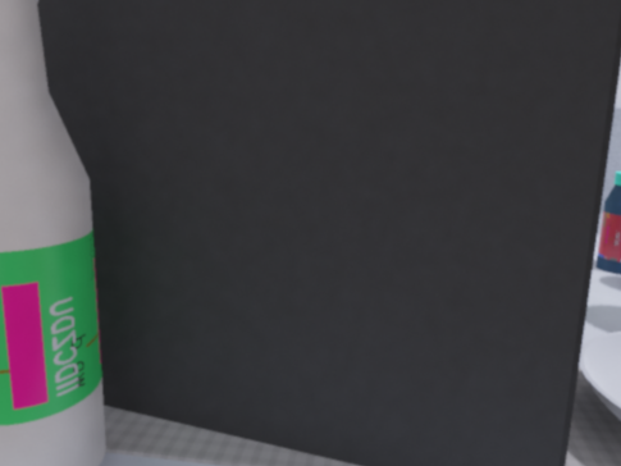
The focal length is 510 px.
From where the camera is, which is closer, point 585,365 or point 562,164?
point 562,164

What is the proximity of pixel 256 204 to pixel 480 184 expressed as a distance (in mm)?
103

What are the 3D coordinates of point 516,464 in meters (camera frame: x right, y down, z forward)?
(0.092, 0.103, 0.232)

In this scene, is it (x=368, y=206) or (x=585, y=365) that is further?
(x=585, y=365)

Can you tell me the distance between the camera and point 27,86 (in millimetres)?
207

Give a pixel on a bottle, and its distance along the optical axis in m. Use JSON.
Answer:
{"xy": [14, 249], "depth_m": 0.205}

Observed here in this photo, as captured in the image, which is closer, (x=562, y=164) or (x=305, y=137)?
(x=562, y=164)

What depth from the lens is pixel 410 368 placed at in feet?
0.78

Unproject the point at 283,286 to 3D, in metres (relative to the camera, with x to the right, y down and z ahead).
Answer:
(-0.013, 0.026, 0.249)

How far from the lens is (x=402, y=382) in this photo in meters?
0.24

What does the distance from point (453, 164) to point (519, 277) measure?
0.179 ft

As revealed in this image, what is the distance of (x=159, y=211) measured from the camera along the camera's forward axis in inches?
10.33

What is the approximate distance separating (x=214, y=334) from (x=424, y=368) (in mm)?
108

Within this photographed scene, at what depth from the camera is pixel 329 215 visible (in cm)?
23.3

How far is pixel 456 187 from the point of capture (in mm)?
212

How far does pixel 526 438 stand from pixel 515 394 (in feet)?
0.07

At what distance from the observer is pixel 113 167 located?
26.5 cm

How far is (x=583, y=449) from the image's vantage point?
0.891 feet
